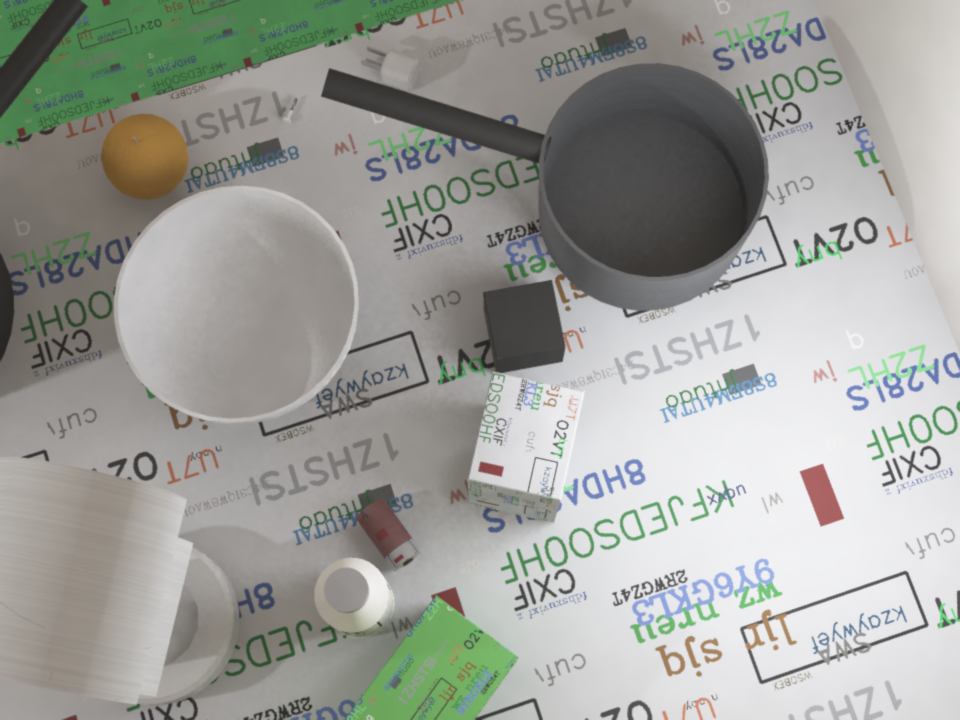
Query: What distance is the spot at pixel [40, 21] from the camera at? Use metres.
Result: Close to 1.17 m.
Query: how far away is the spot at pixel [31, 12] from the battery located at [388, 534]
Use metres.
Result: About 1.20 m, straight-line.
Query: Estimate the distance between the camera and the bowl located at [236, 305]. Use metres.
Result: It's 1.26 m away.
